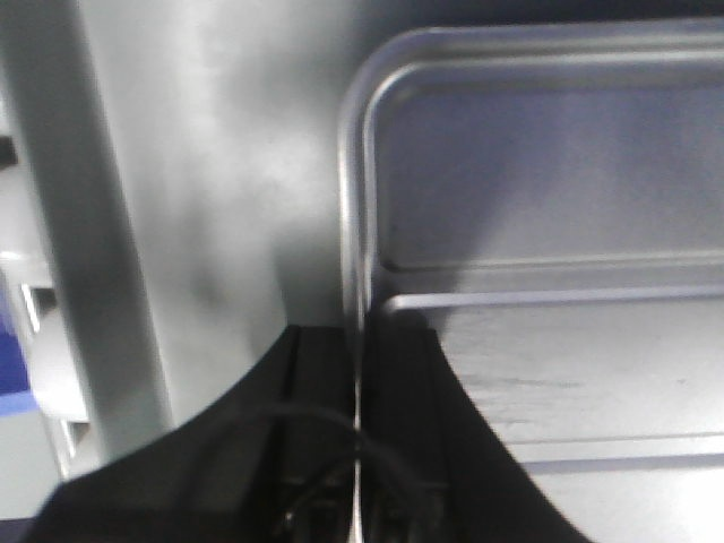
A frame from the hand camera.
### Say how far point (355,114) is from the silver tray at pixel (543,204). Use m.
0.043

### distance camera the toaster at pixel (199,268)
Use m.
Not found

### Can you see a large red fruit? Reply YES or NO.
NO

